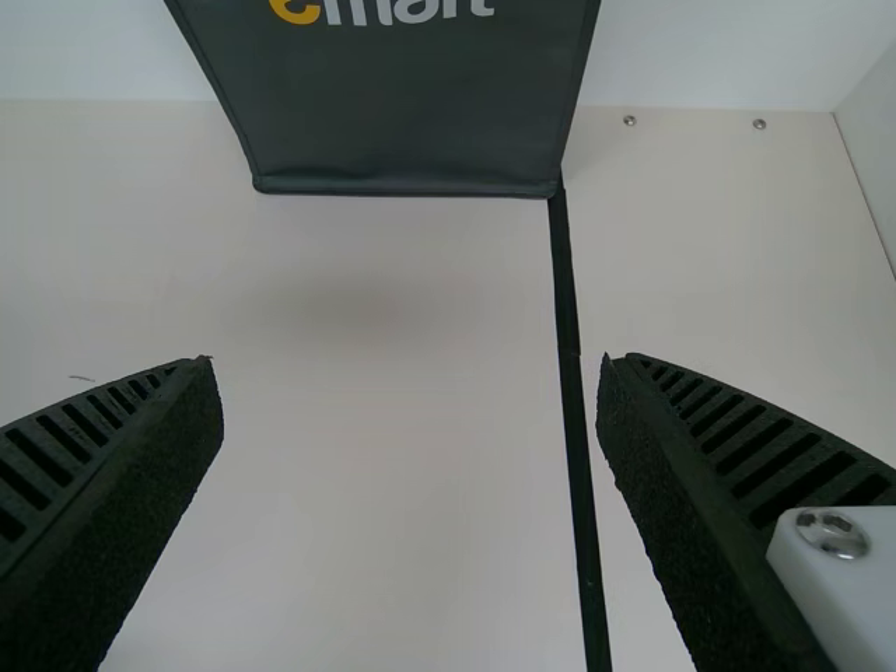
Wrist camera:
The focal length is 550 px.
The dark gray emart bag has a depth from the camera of 43.2cm.
